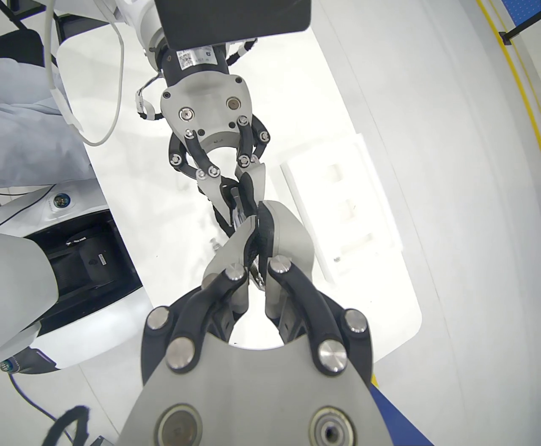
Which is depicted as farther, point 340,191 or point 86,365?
point 86,365

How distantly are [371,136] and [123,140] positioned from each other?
131.8cm

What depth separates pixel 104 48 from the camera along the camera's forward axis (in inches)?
16.07

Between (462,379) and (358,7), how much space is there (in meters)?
2.762

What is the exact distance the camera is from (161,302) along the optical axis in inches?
16.66

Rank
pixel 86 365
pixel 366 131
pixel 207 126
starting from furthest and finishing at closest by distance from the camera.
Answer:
pixel 366 131 > pixel 86 365 > pixel 207 126

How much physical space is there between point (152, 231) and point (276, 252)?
1.323 ft

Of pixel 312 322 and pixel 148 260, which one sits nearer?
pixel 312 322

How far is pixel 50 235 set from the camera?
633 mm

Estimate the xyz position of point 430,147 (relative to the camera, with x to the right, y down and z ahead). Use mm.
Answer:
(1157, -472, 1304)

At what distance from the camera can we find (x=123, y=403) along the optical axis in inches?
36.67

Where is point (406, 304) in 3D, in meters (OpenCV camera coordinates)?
(0.396, 0.242, 0.528)

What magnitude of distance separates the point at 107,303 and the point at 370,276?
80.5 cm

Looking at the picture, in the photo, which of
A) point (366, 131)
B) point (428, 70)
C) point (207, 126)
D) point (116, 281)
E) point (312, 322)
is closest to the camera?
point (312, 322)

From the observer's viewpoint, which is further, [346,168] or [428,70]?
[428,70]

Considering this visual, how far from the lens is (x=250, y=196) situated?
0.563 ft

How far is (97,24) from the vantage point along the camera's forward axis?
0.827 metres

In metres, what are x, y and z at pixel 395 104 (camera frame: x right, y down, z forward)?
(0.889, -0.749, 1.274)

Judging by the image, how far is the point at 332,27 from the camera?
1.229m

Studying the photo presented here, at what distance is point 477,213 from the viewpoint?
1.352 m

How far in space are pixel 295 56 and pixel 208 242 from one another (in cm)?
50.6

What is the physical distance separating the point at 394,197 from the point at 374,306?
974mm

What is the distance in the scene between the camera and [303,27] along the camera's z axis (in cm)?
9.3
